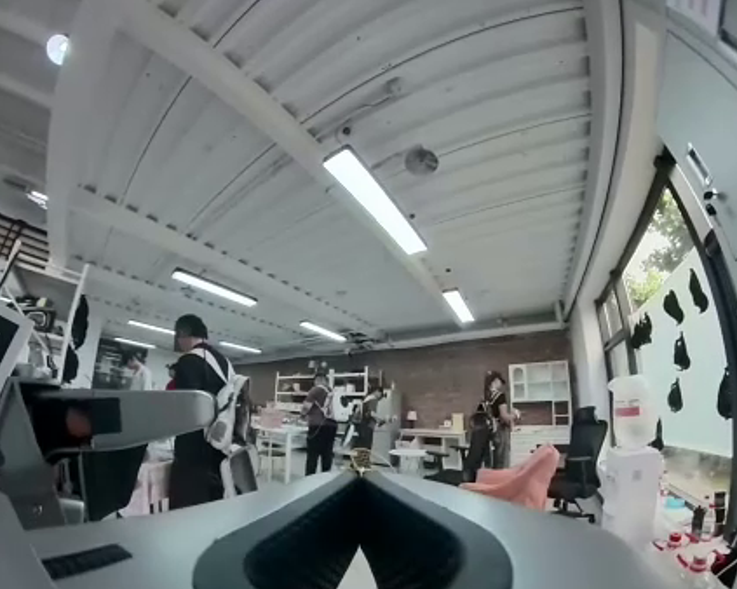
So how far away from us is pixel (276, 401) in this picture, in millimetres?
4790mm from the camera.
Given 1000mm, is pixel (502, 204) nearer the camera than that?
No
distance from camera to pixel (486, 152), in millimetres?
Depth: 1828mm.
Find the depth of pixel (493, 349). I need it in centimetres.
442.9cm from the camera.
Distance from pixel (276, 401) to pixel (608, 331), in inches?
Best guess: 224.7in.
